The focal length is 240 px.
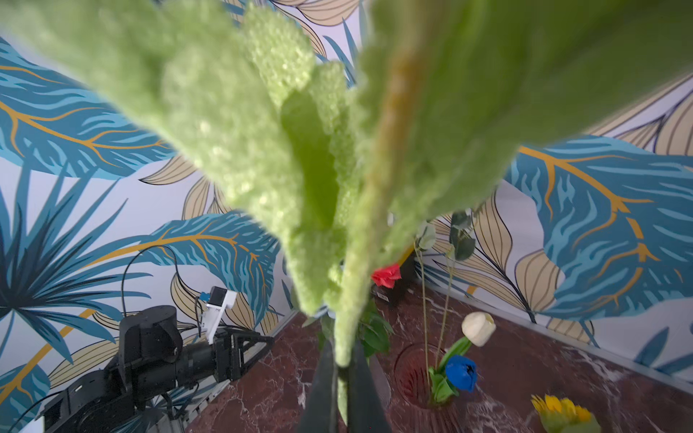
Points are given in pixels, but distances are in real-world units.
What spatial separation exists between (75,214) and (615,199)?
1030 mm

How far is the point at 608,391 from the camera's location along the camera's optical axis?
471mm

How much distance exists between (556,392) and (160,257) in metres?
0.94

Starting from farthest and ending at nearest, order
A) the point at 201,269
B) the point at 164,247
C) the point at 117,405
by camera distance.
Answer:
the point at 201,269 > the point at 164,247 > the point at 117,405

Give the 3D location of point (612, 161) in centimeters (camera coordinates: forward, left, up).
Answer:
(39.7, -44.5, 7.8)

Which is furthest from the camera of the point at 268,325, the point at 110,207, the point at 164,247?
the point at 268,325

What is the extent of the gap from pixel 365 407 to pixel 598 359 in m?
0.74

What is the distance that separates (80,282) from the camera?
532 mm

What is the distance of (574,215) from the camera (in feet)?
1.53

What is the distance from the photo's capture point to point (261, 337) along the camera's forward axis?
0.46 metres

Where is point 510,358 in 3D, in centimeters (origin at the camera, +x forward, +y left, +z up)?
(56.4, -39.7, -31.4)

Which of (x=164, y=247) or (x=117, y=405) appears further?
(x=164, y=247)

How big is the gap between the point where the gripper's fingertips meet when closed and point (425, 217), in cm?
6.1

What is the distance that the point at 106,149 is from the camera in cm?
52.4

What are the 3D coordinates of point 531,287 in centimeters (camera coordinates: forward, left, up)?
(59.3, -46.6, -17.0)

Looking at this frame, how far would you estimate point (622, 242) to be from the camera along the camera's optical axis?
43.6cm

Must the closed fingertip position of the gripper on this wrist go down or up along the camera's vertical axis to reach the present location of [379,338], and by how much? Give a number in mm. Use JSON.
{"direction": "down", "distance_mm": 165}

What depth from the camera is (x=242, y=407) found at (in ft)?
2.16

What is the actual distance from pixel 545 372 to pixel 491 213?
1.098 ft

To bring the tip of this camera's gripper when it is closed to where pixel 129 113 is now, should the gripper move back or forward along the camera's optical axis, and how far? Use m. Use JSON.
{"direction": "back", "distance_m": 0.045}

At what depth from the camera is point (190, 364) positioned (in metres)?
0.40

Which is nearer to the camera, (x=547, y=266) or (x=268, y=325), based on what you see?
(x=547, y=266)

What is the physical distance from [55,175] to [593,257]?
1073 millimetres

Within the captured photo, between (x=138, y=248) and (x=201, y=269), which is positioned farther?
(x=201, y=269)

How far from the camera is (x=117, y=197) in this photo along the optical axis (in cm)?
54.9

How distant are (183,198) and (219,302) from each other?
325 mm

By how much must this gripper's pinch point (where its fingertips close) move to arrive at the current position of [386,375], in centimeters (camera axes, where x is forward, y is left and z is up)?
(51.5, -11.5, -33.0)
